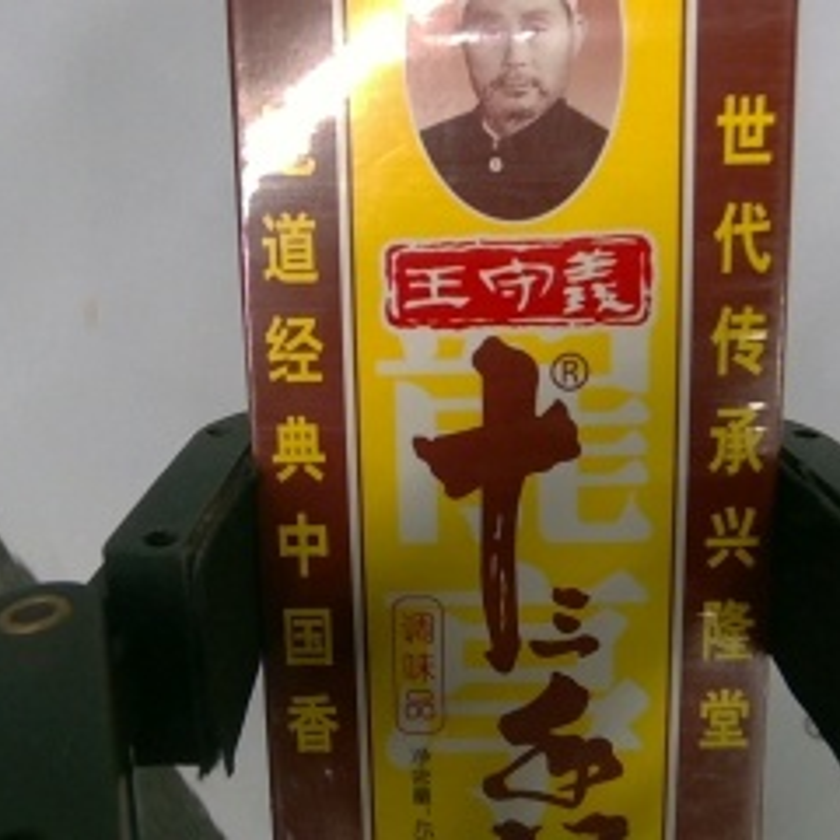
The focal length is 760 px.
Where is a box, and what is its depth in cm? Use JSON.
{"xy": [512, 155], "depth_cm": 7.0}
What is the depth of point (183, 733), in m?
0.064
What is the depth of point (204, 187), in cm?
13.5
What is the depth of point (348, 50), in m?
0.070
